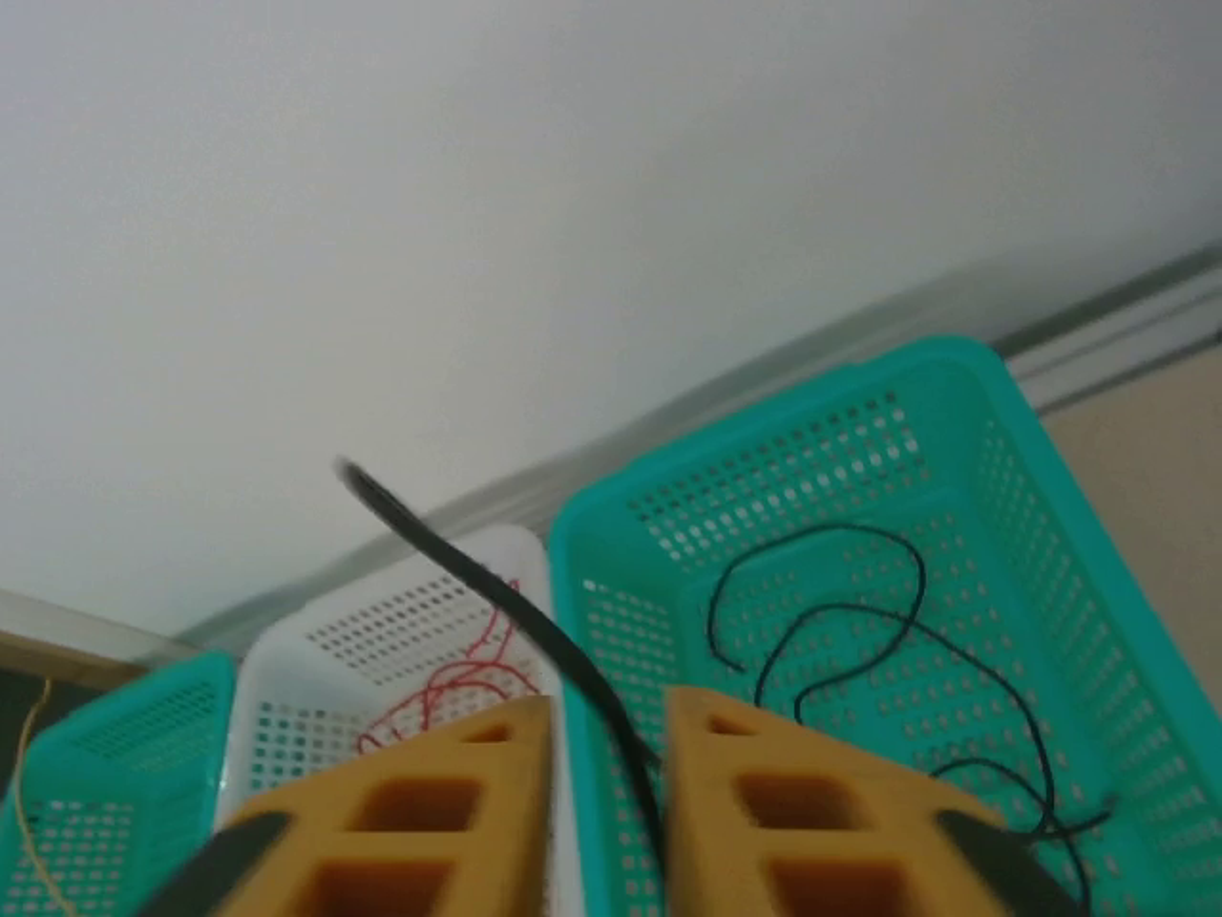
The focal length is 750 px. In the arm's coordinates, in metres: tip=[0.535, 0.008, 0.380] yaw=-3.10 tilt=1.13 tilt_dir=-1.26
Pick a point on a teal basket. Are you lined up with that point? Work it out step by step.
Teal basket: at (923, 444)
Where the gripper would land if lowered vertically: (981, 895)
Gap right in the image ≈ 0.028 m (measured in the arm's xy plane; from this camera angle, the point appears left of the landing spot)
Gap up in the image ≈ 0.219 m
Image right, in the arm's axes = (cos(yaw), sin(yaw)) = (cos(-3.10), sin(-3.10)) = (-0.999, -0.042)
Image up, in the arm's axes = (-sin(yaw), cos(yaw)) = (0.042, -0.999)
Move = gap right × image right + gap up × image up = 0.028 × (-0.999, -0.042) + 0.219 × (0.042, -0.999) = (-0.019, -0.220) m
Target = tip + move = (0.535, 0.008) + (-0.019, -0.220) = (0.516, -0.212) m
Distance to move = √((-0.019)² + (-0.220)²) = 0.221 m
Lined up (within 0.02 m)? 0.221 ≥ 0.02, so no
